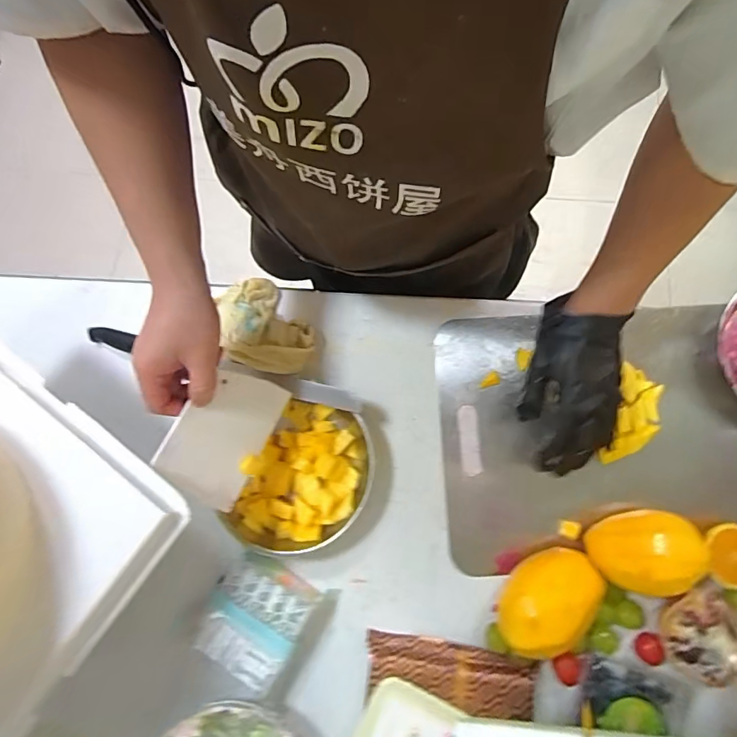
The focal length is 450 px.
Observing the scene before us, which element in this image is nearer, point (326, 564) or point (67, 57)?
point (67, 57)

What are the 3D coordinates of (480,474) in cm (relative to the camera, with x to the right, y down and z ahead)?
(13.4, 12.4, 53.4)

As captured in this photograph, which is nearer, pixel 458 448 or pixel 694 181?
pixel 694 181

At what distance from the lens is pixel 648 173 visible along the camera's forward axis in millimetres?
363

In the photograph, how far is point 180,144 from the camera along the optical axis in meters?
0.41

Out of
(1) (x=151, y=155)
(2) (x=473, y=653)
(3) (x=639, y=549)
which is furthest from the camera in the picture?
(2) (x=473, y=653)

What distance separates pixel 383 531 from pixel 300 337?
0.808 feet

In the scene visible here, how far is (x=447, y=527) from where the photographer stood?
1.740ft

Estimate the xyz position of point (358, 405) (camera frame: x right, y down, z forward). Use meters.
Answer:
(-0.008, 0.040, 0.516)

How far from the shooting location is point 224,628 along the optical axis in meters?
0.51

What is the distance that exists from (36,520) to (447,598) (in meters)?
0.40

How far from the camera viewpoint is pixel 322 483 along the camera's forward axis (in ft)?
1.74

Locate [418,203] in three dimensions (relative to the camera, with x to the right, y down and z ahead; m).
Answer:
(0.037, -0.120, 0.316)

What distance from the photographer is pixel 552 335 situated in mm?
446

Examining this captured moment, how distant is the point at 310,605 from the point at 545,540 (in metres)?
0.26

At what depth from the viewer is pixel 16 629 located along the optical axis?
0.42 meters

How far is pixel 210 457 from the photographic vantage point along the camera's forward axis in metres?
0.48

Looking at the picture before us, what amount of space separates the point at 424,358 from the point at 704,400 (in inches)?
13.58

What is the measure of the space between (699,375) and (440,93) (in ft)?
1.62

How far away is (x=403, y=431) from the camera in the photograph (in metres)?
0.55

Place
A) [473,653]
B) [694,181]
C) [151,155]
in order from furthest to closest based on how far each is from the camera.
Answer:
[473,653] → [151,155] → [694,181]

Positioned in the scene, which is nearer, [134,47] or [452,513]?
[134,47]

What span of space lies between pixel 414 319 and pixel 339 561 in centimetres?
29.7
